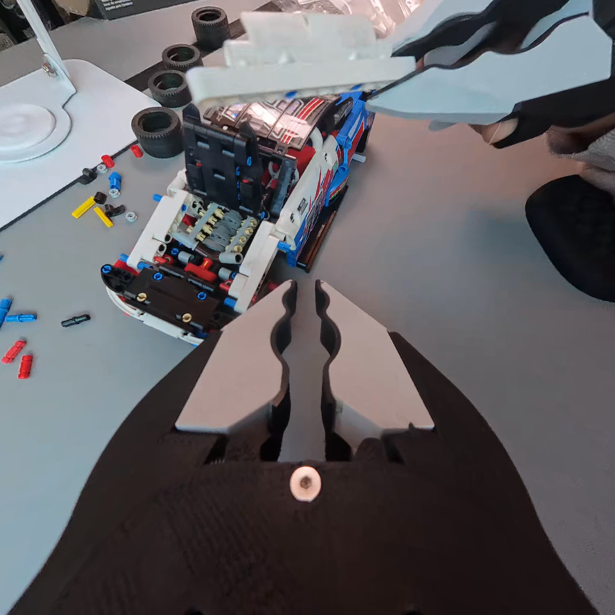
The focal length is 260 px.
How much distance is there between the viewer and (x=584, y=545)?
0.490ft

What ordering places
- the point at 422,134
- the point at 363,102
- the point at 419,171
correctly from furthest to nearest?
the point at 422,134 > the point at 419,171 > the point at 363,102

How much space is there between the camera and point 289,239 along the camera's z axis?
179 millimetres

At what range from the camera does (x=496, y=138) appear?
0.455ft

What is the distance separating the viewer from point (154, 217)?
0.579ft

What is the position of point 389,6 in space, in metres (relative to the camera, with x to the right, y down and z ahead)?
(0.097, -0.355, 0.304)

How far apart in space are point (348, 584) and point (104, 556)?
0.039m

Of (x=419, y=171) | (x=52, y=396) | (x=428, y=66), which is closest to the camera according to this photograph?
(x=428, y=66)

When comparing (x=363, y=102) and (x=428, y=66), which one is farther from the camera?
(x=363, y=102)

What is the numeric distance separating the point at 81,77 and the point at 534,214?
1.603 feet

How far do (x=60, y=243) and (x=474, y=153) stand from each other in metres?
0.398

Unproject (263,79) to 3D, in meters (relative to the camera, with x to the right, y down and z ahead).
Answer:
(-0.015, -0.078, 0.089)

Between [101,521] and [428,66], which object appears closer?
[101,521]

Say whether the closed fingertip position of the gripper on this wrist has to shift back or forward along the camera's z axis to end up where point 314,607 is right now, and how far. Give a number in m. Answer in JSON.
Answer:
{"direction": "back", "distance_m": 0.116}

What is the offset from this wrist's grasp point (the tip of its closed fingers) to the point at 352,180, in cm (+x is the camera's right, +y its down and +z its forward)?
(4.4, -10.9, 9.9)

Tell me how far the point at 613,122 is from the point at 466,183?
98mm

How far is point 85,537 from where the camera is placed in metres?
0.046

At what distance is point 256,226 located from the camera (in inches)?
7.44

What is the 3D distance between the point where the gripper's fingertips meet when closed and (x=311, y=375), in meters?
0.068

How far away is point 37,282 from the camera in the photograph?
0.196 metres

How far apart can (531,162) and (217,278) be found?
33.7 cm

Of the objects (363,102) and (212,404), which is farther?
(363,102)

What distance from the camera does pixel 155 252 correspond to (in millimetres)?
172

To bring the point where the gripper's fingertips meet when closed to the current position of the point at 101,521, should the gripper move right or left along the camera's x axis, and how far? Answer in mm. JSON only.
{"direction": "left", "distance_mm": 38}

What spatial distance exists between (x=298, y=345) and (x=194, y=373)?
11.3cm

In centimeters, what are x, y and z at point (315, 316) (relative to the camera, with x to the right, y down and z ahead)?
(0.6, 0.7, 19.7)

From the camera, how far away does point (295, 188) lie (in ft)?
0.596
